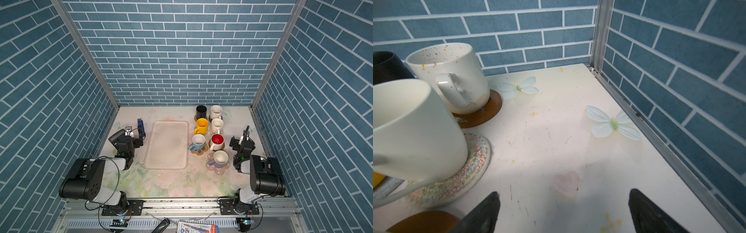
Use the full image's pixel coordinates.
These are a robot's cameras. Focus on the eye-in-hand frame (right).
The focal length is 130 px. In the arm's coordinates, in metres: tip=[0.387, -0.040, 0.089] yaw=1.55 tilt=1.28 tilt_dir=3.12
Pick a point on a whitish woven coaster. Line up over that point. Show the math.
Whitish woven coaster: pixel (469, 177)
Where the gripper would land: (563, 223)
Gap right in the picture ≈ -0.126 m
Gap up in the picture ≈ 0.048 m
Picture right, in the arm's axes = (cos(yaw), sin(yaw)) = (cos(1.55), sin(1.55)) = (0.021, 1.000)
Picture up, in the arm's axes = (-sin(yaw), cos(yaw)) = (-1.000, 0.021)
Move = gap right × picture right + gap up × picture up = -0.126 × (0.021, 1.000) + 0.048 × (-1.000, 0.021) = (-0.051, -0.125) m
New position = tip + move = (0.387, -0.040) + (-0.051, -0.125) = (0.336, -0.165) m
Distance to move = √((-0.051)² + (-0.125)²) = 0.135 m
Lined up already (within 0.02 m)? 0.135 ≥ 0.02, so no
